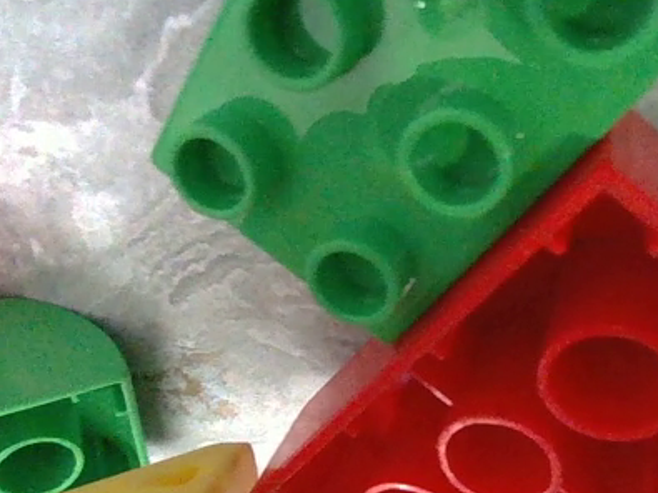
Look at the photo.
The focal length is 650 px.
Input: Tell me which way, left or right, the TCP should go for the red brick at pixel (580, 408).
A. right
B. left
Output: A
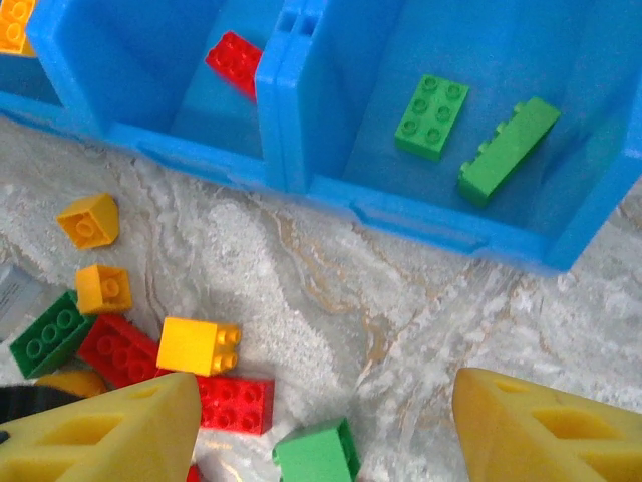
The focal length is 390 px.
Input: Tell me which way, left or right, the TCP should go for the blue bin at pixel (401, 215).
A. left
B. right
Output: B
